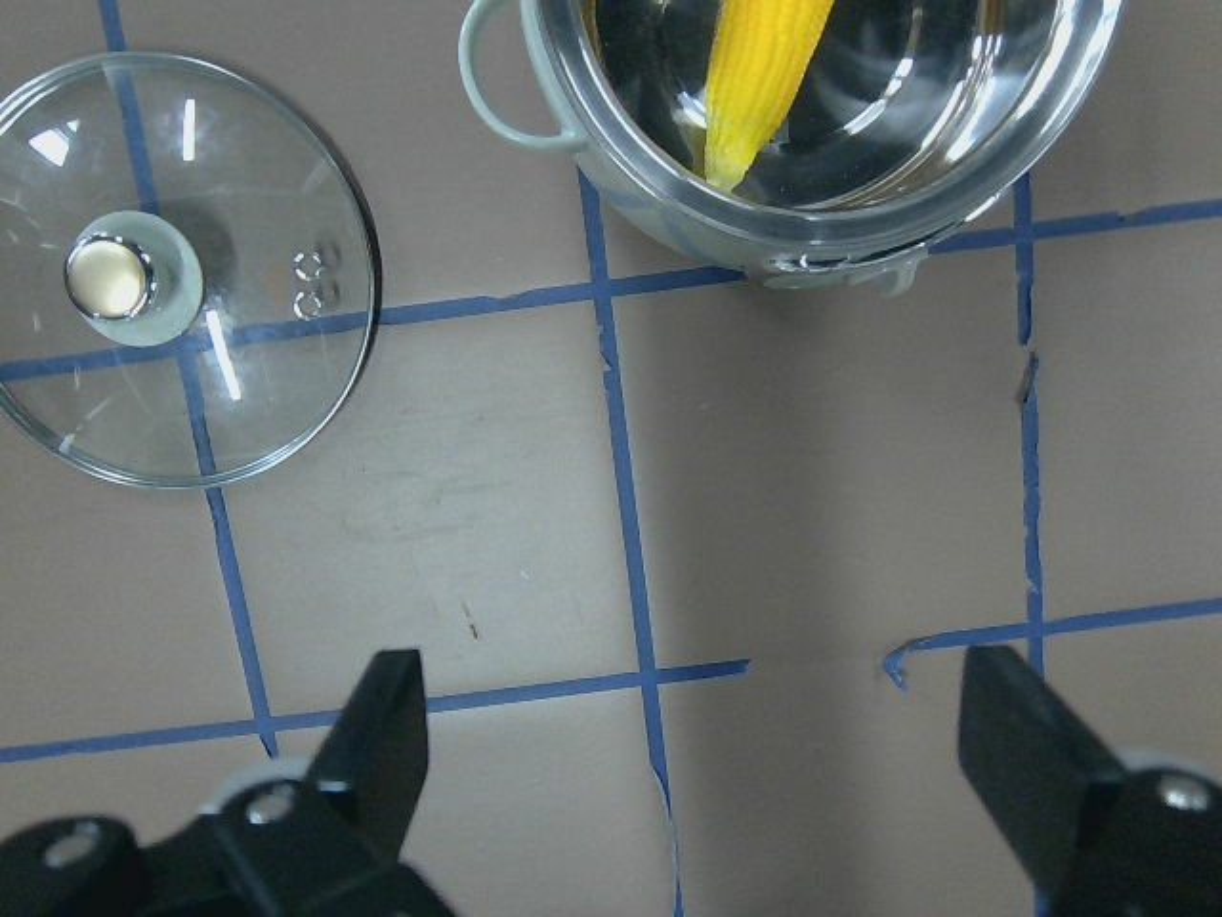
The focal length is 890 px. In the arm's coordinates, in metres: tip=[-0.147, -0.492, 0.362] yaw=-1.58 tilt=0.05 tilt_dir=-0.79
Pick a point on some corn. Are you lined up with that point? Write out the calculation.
Corn: at (766, 39)
Spot straight below the gripper: (637, 415)
Offset right in the picture ≈ 0.058 m
Offset up in the picture ≈ 0.183 m
Picture right, in the arm's axes = (cos(yaw), sin(yaw)) = (cos(-1.58), sin(-1.58)) = (-0.009, -1.000)
Picture up, in the arm's axes = (-sin(yaw), cos(yaw)) = (1.000, -0.009)
Move = offset right × picture right + offset up × picture up = 0.058 × (-0.009, -1.000) + 0.183 × (1.000, -0.009) = (0.182, -0.060) m
Target = tip + move = (-0.147, -0.492) + (0.182, -0.060) = (0.035, -0.552) m
Distance to move = √(0.182² + (-0.060)²) = 0.192 m
Lined up (within 0.02 m)? 0.192 ≥ 0.02, so no
